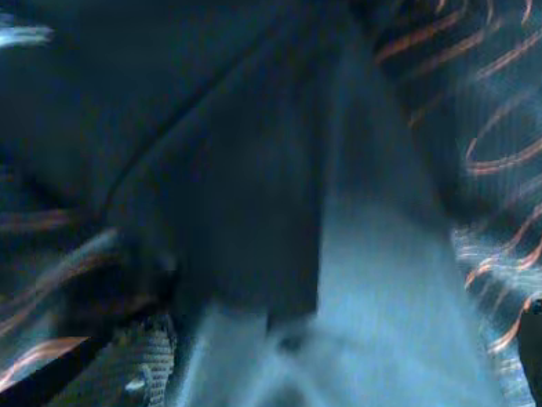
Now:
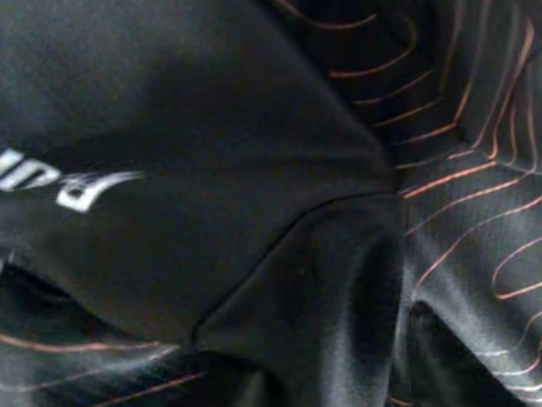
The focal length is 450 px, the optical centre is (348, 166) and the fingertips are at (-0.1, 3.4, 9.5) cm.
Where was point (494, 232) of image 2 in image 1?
[464, 104]
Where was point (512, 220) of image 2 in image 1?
[484, 86]
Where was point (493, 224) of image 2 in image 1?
[462, 95]
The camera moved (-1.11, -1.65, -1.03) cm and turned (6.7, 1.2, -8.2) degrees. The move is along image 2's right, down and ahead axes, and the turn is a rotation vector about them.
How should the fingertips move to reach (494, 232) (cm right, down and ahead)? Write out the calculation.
Match in image 1: (464, 104)
Lens distortion: small
Corrected for the turn = (464, 104) rotated by (-6.7, -1.2, 8.2) degrees = (457, 173)
Disparity in y = 173 − 232 = -59 px
Pixels from centre = 173 − 166 = 7 px
Depth = (focal length × move down − pixels from centre × move ahead) / disparity = (450 × (-1.65) − 7 × (-1.03)) / (-59) = (-742.5 − (-7.21)) / (-59) = -735.29 / (-59) = 12.5 cm
Right of the camera = (x − centre x) × depth / focal length = (494 − 348) × 12.5 / 450 = 4.1 cm
Down from the camera = (y − centre y) × depth / focal length = (232 − 166) × 12.5 / 450 = 1.8 cm
Offset = (right, down, depth) − fingertips = (4.1, 1.8, 12.5) − (-0.1, 3.4, 9.5) = (4.2, -1.6, 3.0) cm
If I closed now, would that point be between the fingertips? no
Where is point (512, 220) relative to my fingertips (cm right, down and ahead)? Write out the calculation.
Match in image 1: (484, 86)
Lens distortion: small
Corrected for the turn = (484, 86) rotated by (-6.7, -1.2, 8.2) degrees = (478, 159)
Disparity in y = 159 − 220 = -61 px
Pixels from centre = 159 − 166 = -7 px
Depth = (focal length × move down − pixels from centre × move ahead) / disparity = (450 × (-1.65) − (-7) × (-1.03)) / (-61) = (-742.5 − 7.21) / (-61) = -749.71 / (-61) = 12.3 cm
Right of the camera = (x − centre x) × depth / focal length = (512 − 348) × 12.3 / 450 = 4.5 cm
Down from the camera = (y − centre y) × depth / focal length = (220 − 166) × 12.3 / 450 = 1.5 cm
Offset = (right, down, depth) − fingertips = (4.5, 1.5, 12.3) − (-0.1, 3.4, 9.5) = (4.6, -1.9, 2.8) cm
If I closed now, would that point be between the fingertips? no
